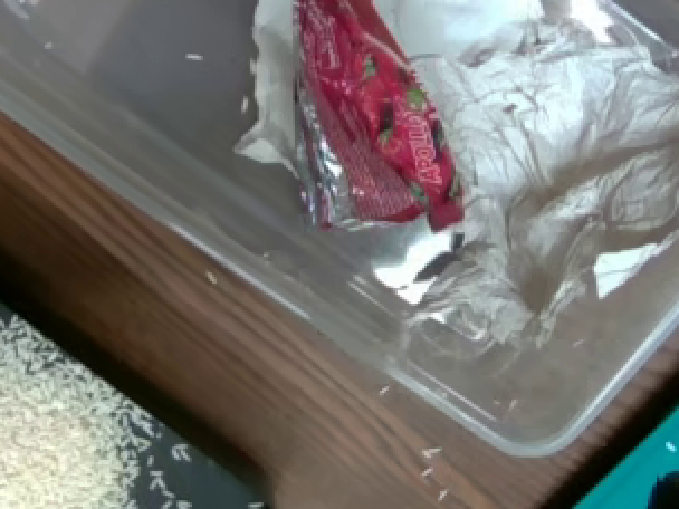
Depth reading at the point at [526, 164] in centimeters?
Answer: ~31.0 centimetres
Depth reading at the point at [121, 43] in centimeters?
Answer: ~32.0 centimetres
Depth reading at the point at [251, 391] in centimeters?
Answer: ~34.5 centimetres
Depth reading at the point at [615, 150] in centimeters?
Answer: ~29.1 centimetres
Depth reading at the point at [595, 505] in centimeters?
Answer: ~34.6 centimetres
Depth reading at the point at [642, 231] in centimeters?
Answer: ~25.8 centimetres
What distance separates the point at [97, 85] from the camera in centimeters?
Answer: ~32.2 centimetres
